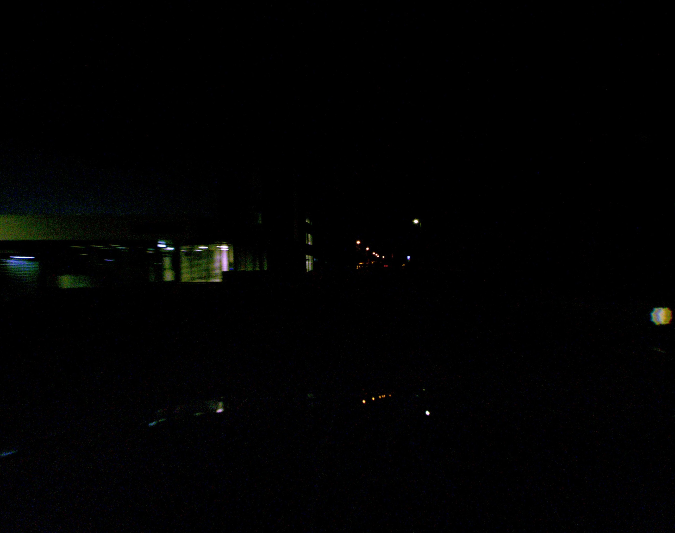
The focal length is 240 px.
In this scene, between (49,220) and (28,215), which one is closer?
(49,220)

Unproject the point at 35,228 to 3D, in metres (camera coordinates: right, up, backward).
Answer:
(-19.40, 2.63, -15.16)

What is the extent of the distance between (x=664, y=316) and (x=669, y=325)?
1.17 metres

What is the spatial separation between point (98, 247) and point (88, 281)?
3.72 meters

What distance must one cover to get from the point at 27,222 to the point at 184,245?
846 centimetres

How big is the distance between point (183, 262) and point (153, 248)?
228 cm

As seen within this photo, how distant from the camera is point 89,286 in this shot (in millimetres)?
16962

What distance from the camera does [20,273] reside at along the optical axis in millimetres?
14048

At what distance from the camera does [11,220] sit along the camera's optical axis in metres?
15.0

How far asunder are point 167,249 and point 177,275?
12.2 ft

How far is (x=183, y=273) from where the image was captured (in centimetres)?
1989

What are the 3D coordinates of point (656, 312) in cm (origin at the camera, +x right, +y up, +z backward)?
(990, -136, -738)

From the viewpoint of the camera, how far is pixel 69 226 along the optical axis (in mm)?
15381

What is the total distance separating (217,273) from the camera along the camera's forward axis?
1926cm

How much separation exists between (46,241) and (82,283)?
10.8 ft

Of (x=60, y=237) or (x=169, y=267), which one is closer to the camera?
(x=60, y=237)

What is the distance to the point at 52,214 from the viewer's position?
1529 centimetres

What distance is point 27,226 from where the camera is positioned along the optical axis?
595 inches

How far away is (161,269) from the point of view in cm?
1869

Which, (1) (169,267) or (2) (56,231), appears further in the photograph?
(1) (169,267)

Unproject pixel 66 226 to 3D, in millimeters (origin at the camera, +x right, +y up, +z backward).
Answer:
(-17669, 2753, -15359)
